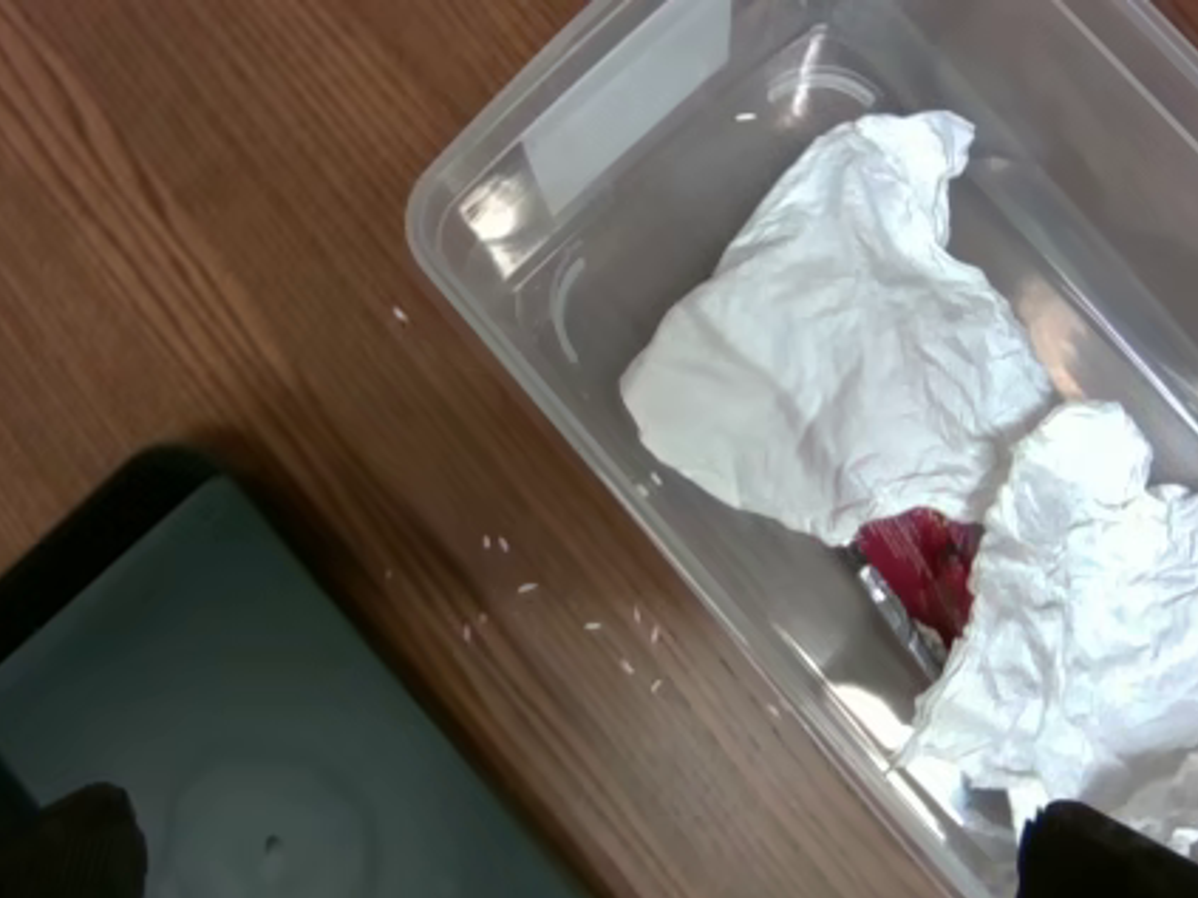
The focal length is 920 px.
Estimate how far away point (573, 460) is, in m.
0.350
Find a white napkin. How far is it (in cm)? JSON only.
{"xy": [839, 392], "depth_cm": 30.5}
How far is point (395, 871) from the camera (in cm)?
35.0
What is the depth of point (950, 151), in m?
0.324
